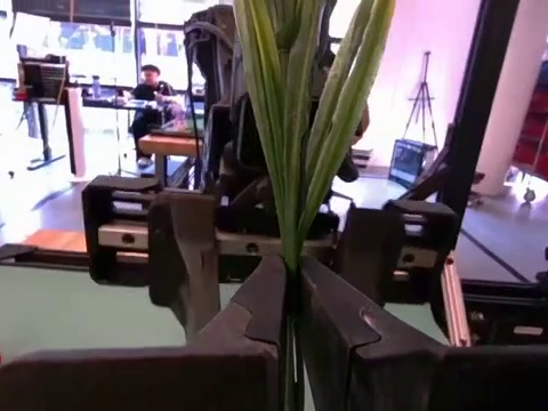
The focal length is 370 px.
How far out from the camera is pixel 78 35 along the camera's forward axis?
3.820 metres

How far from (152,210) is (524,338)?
2.300 feet

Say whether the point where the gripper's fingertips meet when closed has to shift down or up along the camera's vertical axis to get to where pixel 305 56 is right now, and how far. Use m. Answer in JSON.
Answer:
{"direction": "up", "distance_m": 0.060}

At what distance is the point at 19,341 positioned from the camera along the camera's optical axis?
44.4 cm

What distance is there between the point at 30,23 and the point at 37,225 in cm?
246.3

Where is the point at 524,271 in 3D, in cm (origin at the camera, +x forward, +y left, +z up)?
(266.8, -176.6, -46.4)

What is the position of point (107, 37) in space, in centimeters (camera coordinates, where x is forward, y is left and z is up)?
(386.1, 177.9, 180.0)

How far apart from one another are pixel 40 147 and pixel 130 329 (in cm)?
441.9

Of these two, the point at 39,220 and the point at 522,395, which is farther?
the point at 39,220

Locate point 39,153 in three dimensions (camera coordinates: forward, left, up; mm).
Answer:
(3997, 2629, 582)

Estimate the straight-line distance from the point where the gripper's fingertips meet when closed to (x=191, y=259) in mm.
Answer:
59

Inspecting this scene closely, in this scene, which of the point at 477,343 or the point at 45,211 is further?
the point at 45,211

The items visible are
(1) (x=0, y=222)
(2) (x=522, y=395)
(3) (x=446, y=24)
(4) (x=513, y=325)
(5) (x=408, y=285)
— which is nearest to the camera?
(2) (x=522, y=395)

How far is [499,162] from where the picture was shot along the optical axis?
413.8cm

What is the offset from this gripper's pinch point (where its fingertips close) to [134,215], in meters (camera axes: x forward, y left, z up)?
(0.073, 0.075, 0.015)

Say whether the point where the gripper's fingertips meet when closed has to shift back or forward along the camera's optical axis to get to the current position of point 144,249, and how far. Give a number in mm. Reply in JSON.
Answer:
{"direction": "forward", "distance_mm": 73}

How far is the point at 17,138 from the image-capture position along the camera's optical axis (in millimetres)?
4100

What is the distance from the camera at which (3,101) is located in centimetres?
398.8

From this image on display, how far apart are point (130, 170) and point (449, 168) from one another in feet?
11.395

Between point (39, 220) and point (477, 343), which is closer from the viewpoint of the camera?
point (477, 343)

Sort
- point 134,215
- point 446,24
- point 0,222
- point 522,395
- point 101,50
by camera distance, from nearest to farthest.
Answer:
1. point 522,395
2. point 134,215
3. point 0,222
4. point 101,50
5. point 446,24

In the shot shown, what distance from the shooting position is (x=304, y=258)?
10.2 centimetres

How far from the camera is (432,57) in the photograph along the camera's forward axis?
4.583 metres

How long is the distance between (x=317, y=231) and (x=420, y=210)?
51 millimetres

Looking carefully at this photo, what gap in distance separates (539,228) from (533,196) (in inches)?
31.38

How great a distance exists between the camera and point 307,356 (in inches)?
3.43

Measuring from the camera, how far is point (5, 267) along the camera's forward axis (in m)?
0.585
